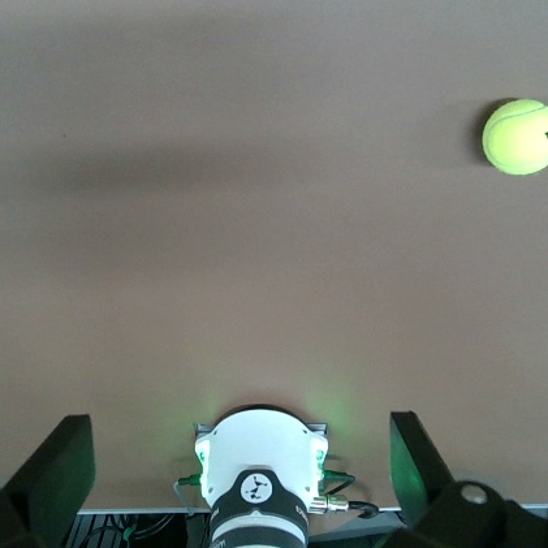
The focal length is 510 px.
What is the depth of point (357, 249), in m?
0.566
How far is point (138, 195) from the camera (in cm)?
53.4
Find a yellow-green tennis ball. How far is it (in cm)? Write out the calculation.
Location: (522, 134)
Endpoints: (523, 99), (523, 173)
Size in the image = 173 - 99 = 74 px
Real size ~ 6.8 cm
Depth = focal length * real size / size in the image = 510 * 6.8 / 74 = 46.9 cm
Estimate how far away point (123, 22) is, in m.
0.447
